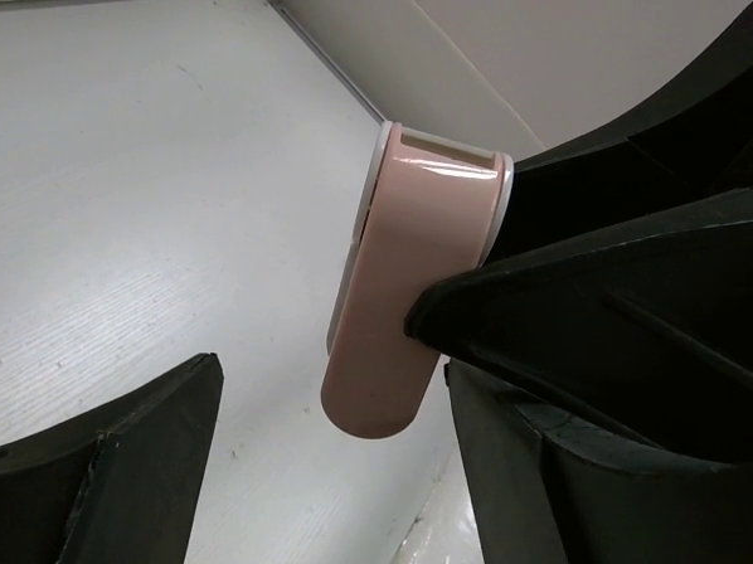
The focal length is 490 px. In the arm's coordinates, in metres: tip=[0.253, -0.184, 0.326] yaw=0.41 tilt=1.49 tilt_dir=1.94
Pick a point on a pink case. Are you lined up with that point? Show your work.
Pink case: at (407, 290)
Spot straight below the gripper: (139, 527)
Error right in the picture ≈ -0.015 m, after correcting for the viewing angle (in raw pixels, the point is right of the landing spot)
Error up in the picture ≈ -0.015 m, after correcting for the viewing angle (in raw pixels, the point is above the landing spot)
Picture right, in the arm's axes = (cos(yaw), sin(yaw)) = (cos(0.41), sin(0.41)) = (0.917, 0.399)
Picture up, in the arm's axes = (-sin(yaw), cos(yaw)) = (-0.399, 0.917)
Move = error right × picture right + error up × picture up = -0.015 × (0.917, 0.399) + (-0.015) × (-0.399, 0.917) = (-0.008, -0.020) m
Goal = tip + move = (0.253, -0.184) + (-0.008, -0.020) = (0.245, -0.204) m
Distance to move = √((-0.008)² + (-0.020)²) = 0.022 m
Lined up (within 0.02 m)? 0.022 ≥ 0.02, so no
